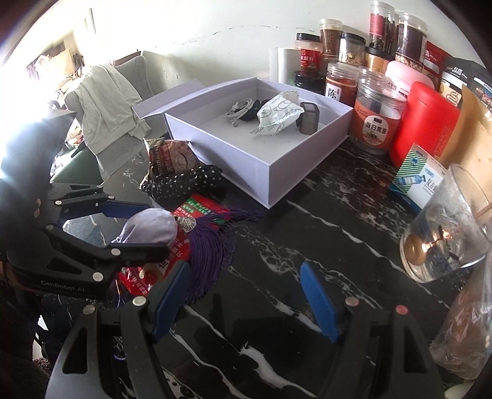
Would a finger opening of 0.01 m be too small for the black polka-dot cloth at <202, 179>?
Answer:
Yes
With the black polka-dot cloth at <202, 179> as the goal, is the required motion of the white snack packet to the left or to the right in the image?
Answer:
left
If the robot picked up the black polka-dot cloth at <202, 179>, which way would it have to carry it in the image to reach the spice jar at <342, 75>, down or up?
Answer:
up
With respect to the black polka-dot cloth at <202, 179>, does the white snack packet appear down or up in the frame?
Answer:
up
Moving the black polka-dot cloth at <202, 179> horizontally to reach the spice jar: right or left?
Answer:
right
